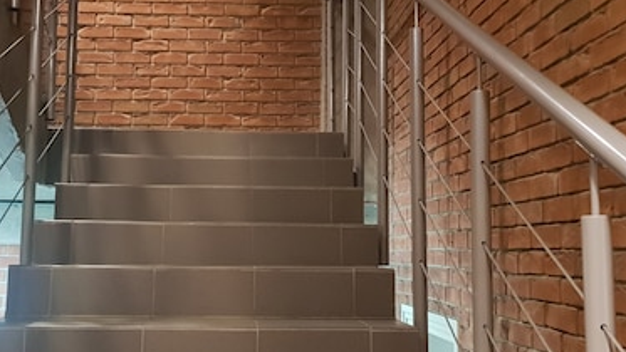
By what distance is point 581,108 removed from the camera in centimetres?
104

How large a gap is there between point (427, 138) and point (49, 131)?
1566 millimetres

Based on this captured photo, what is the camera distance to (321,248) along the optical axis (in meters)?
2.32

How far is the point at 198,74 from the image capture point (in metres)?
3.94

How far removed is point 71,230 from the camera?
222 cm

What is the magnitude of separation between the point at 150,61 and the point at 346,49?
5.39ft

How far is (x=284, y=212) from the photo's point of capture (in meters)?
2.52

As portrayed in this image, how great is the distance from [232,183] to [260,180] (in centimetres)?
12

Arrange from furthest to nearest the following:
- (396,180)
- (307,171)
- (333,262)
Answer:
(396,180) > (307,171) > (333,262)

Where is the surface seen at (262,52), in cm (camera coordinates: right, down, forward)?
(-30, -73, 399)

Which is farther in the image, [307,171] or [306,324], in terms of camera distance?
[307,171]

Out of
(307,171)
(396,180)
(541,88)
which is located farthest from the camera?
(396,180)

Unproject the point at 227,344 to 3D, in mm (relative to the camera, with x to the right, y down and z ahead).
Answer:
(-233, 459, 1790)

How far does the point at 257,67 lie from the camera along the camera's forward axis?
398 centimetres

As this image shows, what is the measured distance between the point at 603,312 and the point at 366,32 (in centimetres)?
280

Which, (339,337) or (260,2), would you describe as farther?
(260,2)

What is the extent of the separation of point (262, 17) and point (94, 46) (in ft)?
3.26

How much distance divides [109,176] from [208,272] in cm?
85

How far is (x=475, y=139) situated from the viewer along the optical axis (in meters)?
1.45

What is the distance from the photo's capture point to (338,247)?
7.58ft

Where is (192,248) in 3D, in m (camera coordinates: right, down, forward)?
(-0.42, 0.25, 2.28)

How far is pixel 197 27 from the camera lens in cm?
397

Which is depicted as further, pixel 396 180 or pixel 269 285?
pixel 396 180
